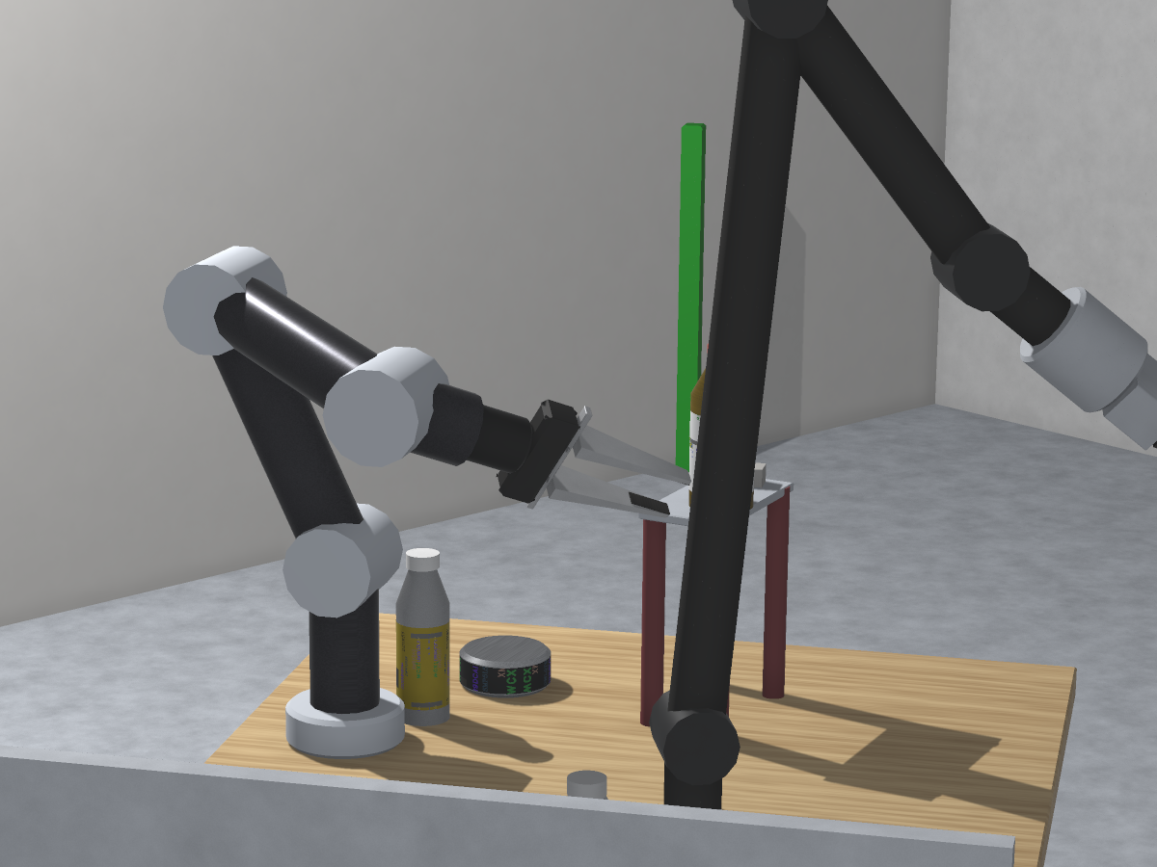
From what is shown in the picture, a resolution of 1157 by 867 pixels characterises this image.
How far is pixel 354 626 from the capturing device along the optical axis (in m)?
2.591

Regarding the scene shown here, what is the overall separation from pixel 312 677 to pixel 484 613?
2.434m

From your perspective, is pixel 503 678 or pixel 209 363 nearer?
pixel 503 678

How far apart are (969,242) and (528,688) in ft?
2.560

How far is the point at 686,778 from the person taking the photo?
2218mm

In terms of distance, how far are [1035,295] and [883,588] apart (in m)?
3.054

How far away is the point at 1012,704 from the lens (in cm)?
275.1

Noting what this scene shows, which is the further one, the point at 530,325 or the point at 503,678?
the point at 530,325

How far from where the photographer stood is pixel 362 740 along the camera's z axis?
2595mm

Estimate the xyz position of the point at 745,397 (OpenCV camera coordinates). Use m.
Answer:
(0.120, -0.026, 2.161)

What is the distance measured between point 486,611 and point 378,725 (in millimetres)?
2460

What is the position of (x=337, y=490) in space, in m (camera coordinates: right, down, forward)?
(-0.206, 0.049, 2.578)

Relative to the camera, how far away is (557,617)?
503.2cm

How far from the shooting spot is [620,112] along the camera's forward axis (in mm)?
5694

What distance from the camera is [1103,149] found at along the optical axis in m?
6.056

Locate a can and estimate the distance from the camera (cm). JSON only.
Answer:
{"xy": [504, 667], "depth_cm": 274.5}

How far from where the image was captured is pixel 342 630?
2.589m
